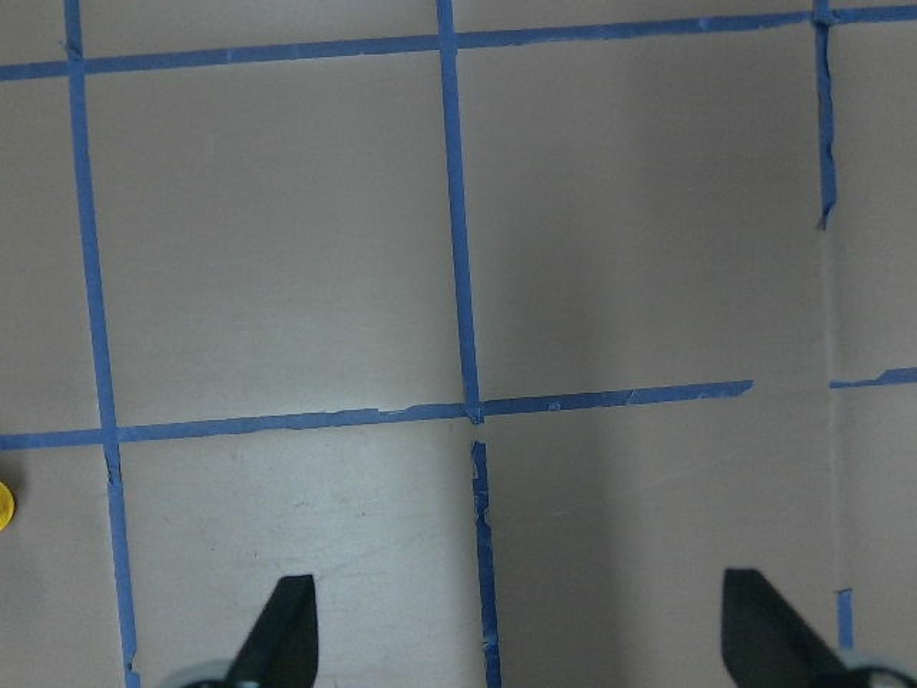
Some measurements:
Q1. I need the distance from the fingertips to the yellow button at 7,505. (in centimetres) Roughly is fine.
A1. 41 cm

